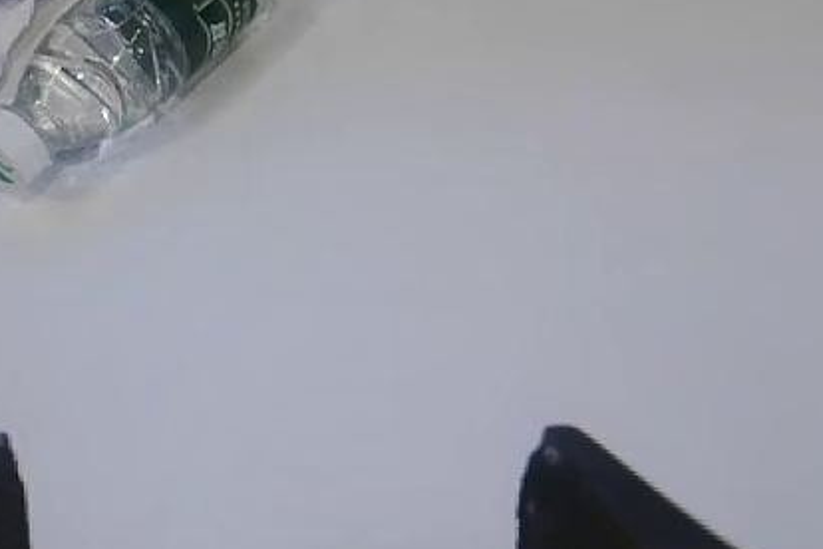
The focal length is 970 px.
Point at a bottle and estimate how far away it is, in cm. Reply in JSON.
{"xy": [156, 26], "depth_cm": 43.6}
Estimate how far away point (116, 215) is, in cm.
43.4
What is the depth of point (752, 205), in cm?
41.6
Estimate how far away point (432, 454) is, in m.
0.35
